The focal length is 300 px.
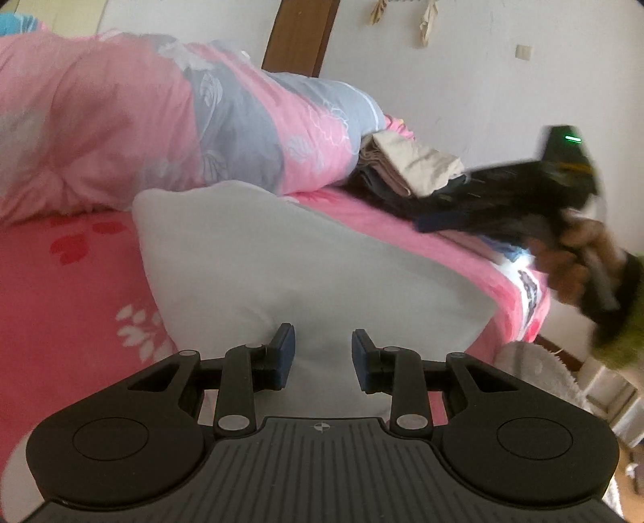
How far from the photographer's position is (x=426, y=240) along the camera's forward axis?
526mm

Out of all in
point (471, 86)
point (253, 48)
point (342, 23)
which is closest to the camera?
point (471, 86)

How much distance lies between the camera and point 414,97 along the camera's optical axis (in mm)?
1506

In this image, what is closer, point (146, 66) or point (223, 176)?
point (146, 66)

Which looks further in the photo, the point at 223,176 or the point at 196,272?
the point at 223,176

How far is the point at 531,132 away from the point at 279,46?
95.16 inches

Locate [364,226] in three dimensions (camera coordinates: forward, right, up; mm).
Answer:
(509, 75, 60)

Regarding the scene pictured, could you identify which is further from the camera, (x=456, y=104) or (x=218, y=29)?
(x=218, y=29)

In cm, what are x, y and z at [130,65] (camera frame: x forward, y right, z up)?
(24.9, -23.2, 23.9)

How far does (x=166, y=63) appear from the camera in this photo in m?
0.294

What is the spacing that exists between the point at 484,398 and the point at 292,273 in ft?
0.475

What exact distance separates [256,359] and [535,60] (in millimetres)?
1725

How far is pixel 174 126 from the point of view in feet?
1.049

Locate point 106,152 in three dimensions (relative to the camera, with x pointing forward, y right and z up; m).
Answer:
(0.277, -0.261, 0.132)

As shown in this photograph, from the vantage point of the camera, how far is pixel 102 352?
142 millimetres

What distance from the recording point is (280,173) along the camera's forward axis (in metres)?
0.487

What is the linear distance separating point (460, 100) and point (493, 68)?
0.282 meters

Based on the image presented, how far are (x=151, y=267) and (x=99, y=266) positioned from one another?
91mm

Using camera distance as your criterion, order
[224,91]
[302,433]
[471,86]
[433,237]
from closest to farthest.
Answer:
[302,433], [224,91], [433,237], [471,86]

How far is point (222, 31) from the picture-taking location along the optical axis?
82.84 inches

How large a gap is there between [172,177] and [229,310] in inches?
11.43

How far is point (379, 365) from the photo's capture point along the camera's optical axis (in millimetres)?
100

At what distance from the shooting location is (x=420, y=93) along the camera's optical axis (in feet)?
4.836
